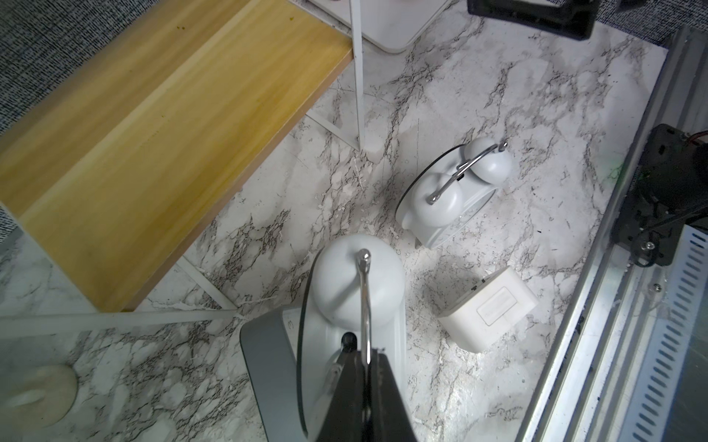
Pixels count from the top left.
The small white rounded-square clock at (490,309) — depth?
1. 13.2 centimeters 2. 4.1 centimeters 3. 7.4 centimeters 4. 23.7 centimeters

4.

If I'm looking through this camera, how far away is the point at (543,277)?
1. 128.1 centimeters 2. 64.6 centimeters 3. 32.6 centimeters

3.

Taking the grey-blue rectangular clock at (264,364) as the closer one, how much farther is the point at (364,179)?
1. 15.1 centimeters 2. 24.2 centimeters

1.

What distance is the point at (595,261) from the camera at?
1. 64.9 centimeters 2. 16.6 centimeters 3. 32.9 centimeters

3.

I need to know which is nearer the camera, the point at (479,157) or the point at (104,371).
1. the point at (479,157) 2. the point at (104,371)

1.

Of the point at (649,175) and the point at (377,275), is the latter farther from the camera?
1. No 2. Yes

1.

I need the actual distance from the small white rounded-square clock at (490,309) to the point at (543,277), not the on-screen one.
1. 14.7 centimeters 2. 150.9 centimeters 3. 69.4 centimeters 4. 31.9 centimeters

1.

